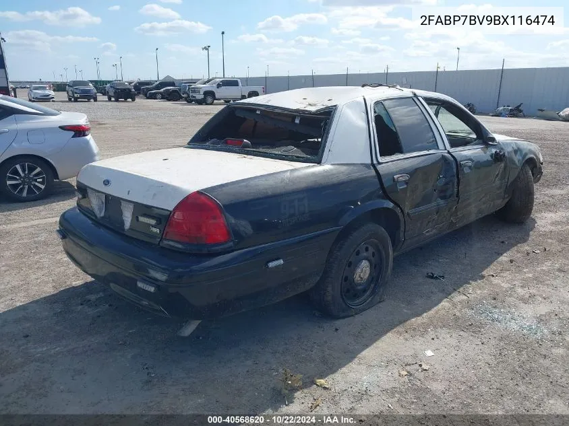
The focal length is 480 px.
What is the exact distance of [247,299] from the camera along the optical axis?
284cm

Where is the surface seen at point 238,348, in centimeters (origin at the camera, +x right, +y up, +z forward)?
(-31, -91, 318)

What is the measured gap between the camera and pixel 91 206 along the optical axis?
344cm

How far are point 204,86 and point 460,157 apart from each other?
34.1 metres

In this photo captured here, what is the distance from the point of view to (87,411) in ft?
8.42

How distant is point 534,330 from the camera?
3.45 m

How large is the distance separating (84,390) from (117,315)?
89cm

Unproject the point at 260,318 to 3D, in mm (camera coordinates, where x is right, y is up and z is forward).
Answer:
(-180, -797, 3582)

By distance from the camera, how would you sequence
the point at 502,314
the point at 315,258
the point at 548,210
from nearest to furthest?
the point at 315,258
the point at 502,314
the point at 548,210

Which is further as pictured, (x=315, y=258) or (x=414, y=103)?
(x=414, y=103)

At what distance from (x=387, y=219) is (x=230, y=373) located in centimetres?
169

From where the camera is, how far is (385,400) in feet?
8.78

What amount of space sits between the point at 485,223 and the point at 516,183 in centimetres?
67

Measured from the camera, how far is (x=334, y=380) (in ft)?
9.32

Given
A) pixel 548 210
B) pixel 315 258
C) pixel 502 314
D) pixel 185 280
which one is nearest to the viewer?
pixel 185 280

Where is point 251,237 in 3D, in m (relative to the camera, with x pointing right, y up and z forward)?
(-0.19, -0.15, 2.79)

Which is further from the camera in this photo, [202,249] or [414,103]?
[414,103]

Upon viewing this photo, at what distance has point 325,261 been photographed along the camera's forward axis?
325 centimetres

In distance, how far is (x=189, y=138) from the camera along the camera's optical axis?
47.7 ft

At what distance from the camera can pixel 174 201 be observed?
2741 millimetres

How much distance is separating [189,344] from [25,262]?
90.4 inches

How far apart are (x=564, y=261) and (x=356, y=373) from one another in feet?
10.00
